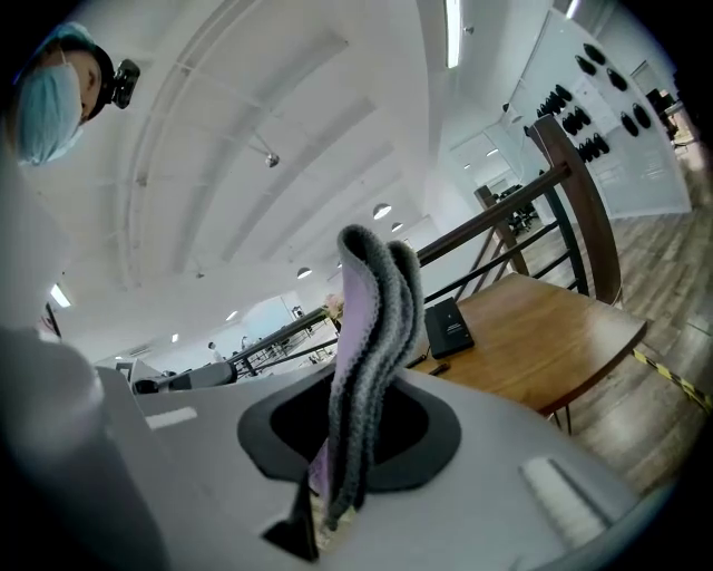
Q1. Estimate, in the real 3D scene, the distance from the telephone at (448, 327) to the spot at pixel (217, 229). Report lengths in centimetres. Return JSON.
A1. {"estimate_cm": 503.3}

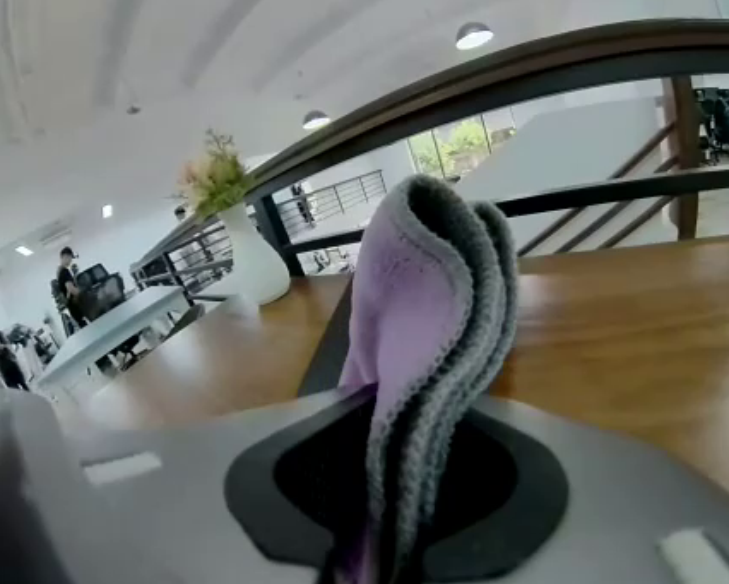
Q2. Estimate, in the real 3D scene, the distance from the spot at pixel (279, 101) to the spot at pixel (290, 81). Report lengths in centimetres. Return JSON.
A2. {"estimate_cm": 86.3}

